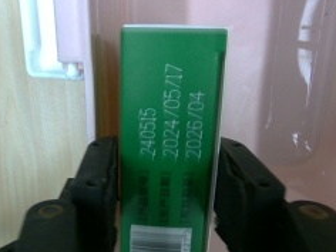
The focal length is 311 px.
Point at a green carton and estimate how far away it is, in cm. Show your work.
Pixel: (169, 164)
Edge pixels: (122, 166), (216, 169)
Span in pixels = sqrt((216 - 122)**2 + (169 - 166)**2) = 94 px
Real span ~ 2.7 cm
Distance from the camera = focal length * real span / span in pixels = 311 * 2.7 / 94 = 8.9 cm
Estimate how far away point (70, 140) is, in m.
0.242
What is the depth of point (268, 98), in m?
0.224
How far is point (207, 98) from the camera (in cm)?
8.2
